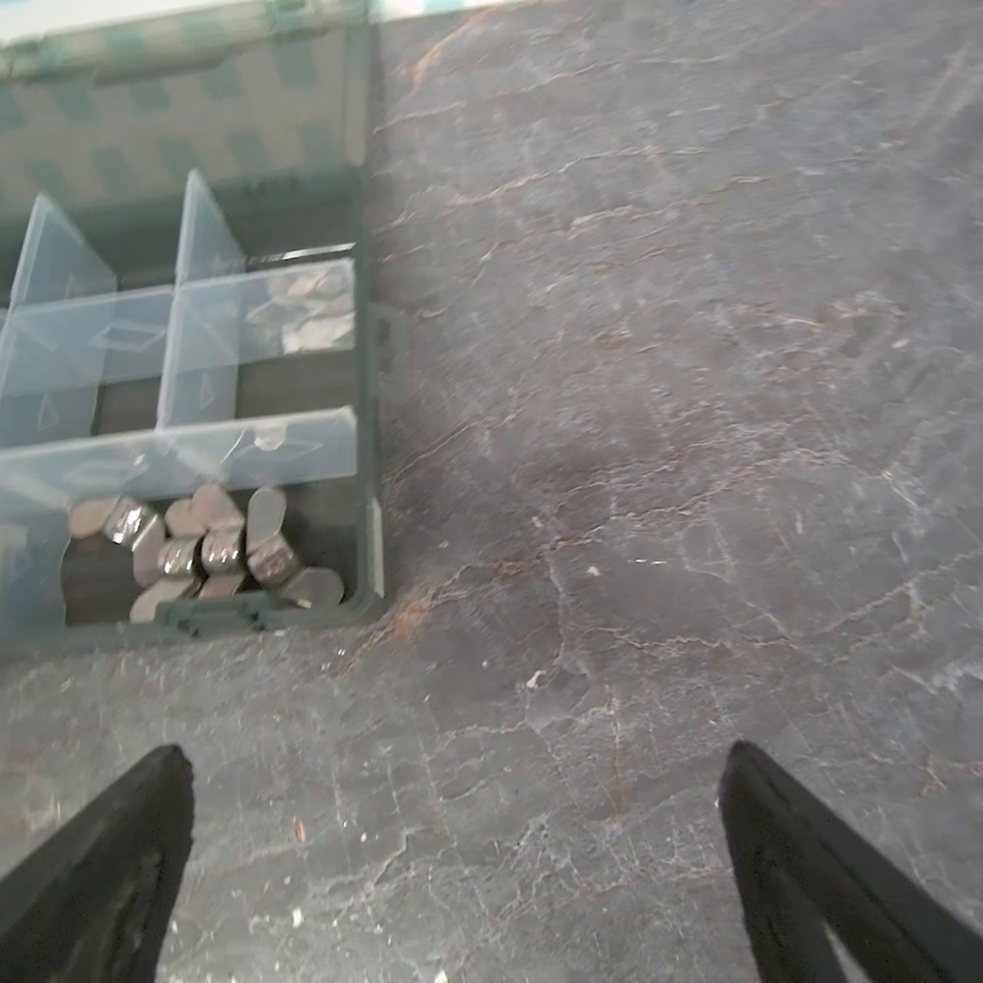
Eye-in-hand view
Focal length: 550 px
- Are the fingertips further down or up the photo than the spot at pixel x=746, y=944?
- up
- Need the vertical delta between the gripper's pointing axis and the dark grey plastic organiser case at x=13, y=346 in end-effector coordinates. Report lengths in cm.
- 2.8 centimeters up
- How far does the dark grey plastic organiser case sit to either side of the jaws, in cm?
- 18.1 centimeters to the left
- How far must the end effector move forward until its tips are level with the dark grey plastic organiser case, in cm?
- 16.6 centimeters
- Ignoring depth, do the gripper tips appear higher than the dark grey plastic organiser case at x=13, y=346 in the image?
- no
